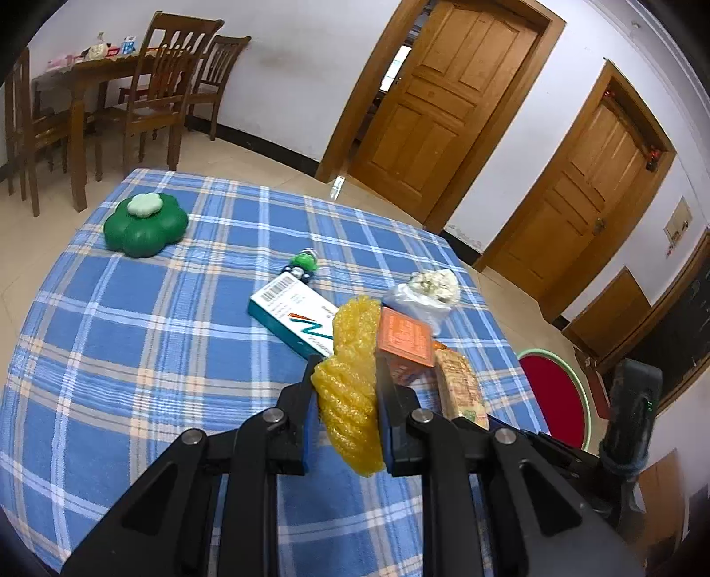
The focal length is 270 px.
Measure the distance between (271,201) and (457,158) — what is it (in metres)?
1.782

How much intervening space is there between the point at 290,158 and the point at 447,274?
6.149ft

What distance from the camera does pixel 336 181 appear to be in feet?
6.410

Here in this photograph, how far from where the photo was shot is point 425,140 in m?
1.742

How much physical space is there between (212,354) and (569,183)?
92.24 inches

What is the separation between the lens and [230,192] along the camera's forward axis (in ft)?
1.077

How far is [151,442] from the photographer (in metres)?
0.115

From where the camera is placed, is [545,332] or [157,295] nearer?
[157,295]

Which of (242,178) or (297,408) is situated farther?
(242,178)

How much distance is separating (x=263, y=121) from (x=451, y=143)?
138.8 cm

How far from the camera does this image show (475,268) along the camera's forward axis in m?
1.904

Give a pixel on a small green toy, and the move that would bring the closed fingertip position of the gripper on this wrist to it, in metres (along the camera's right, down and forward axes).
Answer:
[304,263], offset (-0.047, -0.064, 0.136)

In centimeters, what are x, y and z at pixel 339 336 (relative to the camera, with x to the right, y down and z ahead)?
(-0.6, 2.0, 12.4)

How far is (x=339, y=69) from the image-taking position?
1.339 meters

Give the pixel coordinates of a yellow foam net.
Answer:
(353, 377)

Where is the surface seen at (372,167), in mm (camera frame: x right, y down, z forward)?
(165, -1008, 2034)

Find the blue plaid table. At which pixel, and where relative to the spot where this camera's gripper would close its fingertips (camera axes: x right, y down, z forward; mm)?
[147,355], offset (-146, 10, 21)

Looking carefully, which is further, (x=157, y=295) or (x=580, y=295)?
(x=580, y=295)

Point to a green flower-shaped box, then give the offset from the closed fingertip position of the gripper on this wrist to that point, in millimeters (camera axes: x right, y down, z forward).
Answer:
(144, 221), offset (-196, -103, 67)

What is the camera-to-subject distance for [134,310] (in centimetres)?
16.7

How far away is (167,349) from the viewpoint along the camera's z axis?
0.162m
